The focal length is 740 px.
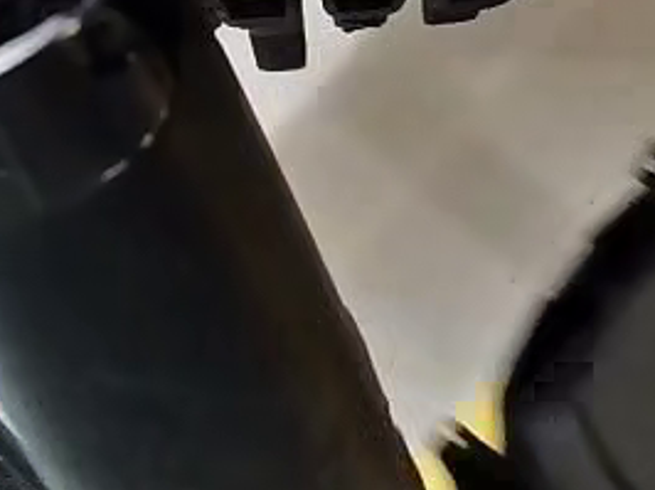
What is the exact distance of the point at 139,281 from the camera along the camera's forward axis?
0.06 metres

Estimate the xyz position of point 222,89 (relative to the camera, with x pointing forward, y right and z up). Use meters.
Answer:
(0.063, -0.009, 0.014)

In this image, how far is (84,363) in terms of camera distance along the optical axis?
0.06 m

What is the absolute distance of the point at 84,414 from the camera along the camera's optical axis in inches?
2.58

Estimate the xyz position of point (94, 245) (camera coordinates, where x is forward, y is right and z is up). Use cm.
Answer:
(5.8, -1.9, 0.0)

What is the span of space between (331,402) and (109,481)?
2.2 cm

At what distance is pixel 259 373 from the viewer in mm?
67

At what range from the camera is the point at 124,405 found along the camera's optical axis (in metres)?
0.07

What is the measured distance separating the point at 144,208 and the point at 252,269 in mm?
12

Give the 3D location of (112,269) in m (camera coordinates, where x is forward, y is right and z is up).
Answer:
(0.059, -0.018, -0.002)

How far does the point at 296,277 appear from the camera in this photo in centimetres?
7.0

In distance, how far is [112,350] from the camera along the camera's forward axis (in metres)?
0.06

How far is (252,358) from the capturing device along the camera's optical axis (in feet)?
0.22

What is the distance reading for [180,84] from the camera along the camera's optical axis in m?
0.06
